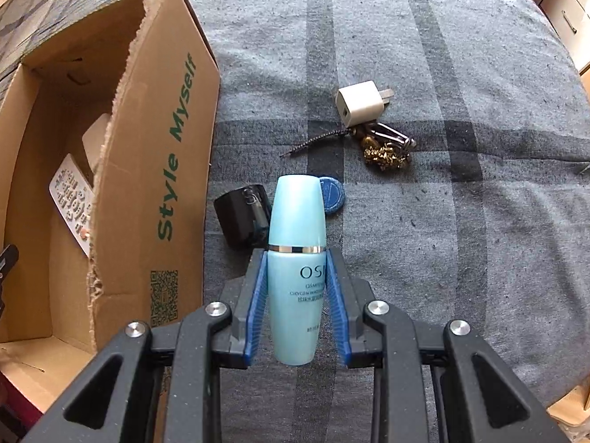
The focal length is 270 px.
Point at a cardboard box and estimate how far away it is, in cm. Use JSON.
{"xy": [138, 61], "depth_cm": 11.2}
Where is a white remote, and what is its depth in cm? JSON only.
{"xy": [71, 191], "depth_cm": 19.7}
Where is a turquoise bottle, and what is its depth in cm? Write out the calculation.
Pixel: (298, 226)
Edges: (267, 270), (325, 270)
Span in the image = 325 - 267 = 58 px
True span ~ 2.3 cm
Distance = focal length * true span / span in the image = 270 * 2.3 / 58 = 10.7 cm
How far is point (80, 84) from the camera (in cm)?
21.4
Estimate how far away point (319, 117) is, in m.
0.22
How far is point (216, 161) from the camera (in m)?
0.21
